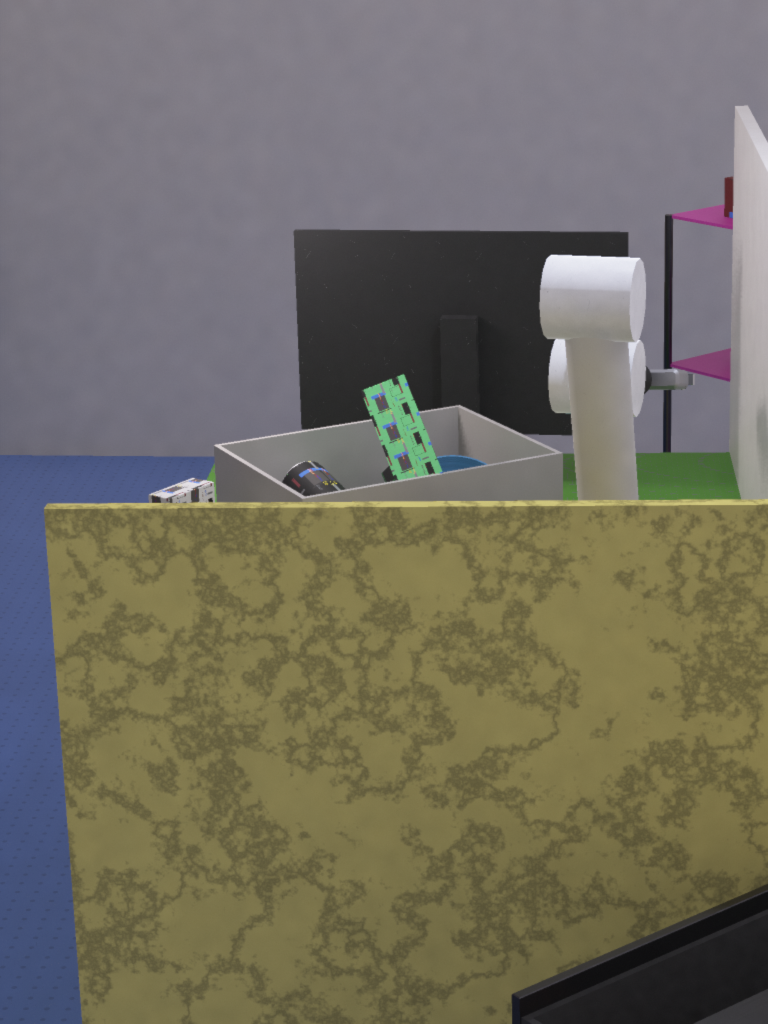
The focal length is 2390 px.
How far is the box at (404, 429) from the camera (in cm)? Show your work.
Actual size ≈ 6.2 cm
Edges: (380, 440), (422, 423)
Apparent size = √((422 - 380)² + (440 - 423)²) = 45 px
Depth = focal length × actual size / apparent size = 2390 × 6.2 / 45 = 329.3 cm
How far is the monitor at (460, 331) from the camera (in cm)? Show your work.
Actual size ≈ 26.7 cm
Edges: (460, 405), (461, 231)
Apparent size = √((461 - 460)² + (405 - 231)²) = 174 px
Depth = focal length × actual size / apparent size = 2390 × 26.7 / 174 = 366.7 cm
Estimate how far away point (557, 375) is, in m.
3.107
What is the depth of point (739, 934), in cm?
253.7
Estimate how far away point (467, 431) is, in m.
3.555
